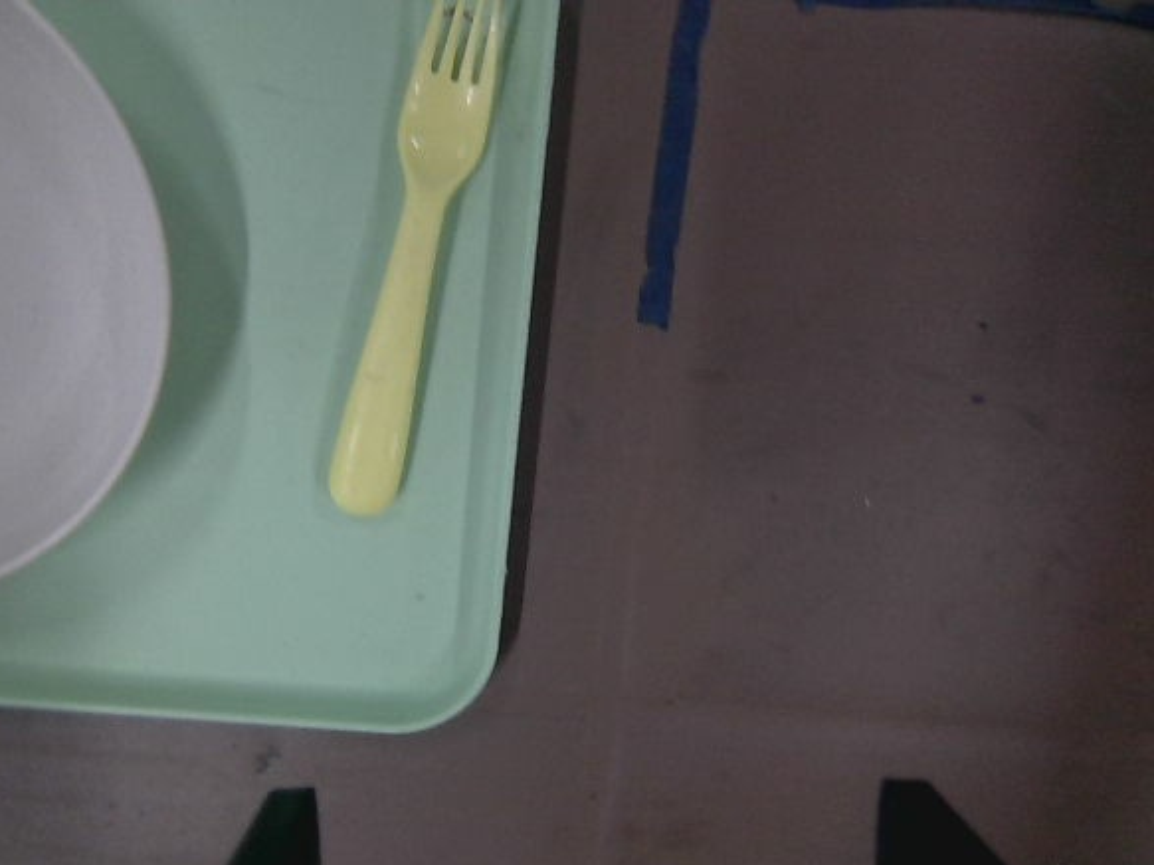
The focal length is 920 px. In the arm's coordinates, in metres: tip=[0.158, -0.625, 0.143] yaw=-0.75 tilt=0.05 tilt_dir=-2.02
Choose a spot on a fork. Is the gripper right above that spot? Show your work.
Fork: at (448, 107)
Where the gripper would land: (554, 574)
Offset right in the image ~ -0.029 m
Offset up in the image ~ 0.148 m
Image right, in the arm's axes = (cos(yaw), sin(yaw)) = (cos(-0.75), sin(-0.75)) = (0.732, -0.682)
Image up, in the arm's axes = (-sin(yaw), cos(yaw)) = (0.682, 0.732)
Move = offset right * image right + offset up * image up = -0.029 * (0.732, -0.682) + 0.148 * (0.682, 0.732) = (0.080, 0.128) m
Target = tip + move = (0.158, -0.625) + (0.080, 0.128) = (0.238, -0.497) m
Distance to move = sqrt(0.080**2 + 0.128**2) = 0.151 m
Lined up (within 0.02 m)? 0.151 >= 0.02, so no
